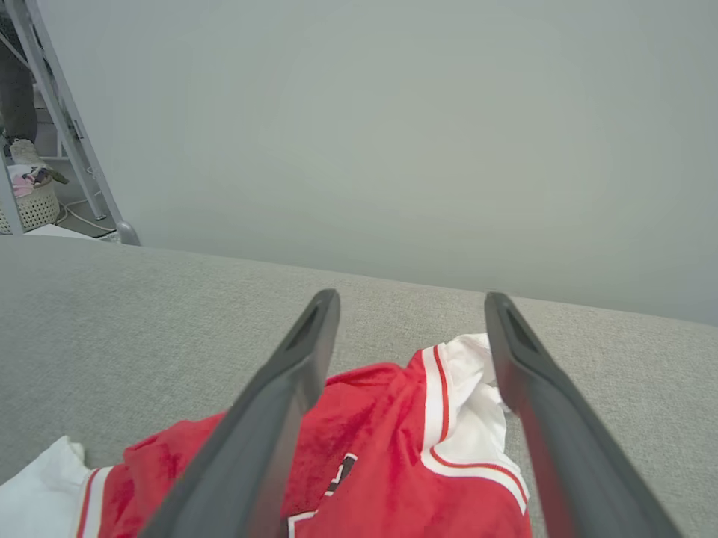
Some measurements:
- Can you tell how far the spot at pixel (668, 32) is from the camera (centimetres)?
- about 34.6 centimetres
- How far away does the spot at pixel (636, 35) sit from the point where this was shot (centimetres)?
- about 35.8 centimetres
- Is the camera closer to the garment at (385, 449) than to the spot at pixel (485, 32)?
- yep
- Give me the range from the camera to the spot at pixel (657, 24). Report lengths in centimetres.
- about 34.6 centimetres
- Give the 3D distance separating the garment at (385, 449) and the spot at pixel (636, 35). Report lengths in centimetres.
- about 48.2 centimetres
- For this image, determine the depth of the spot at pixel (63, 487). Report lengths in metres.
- about 0.229 metres
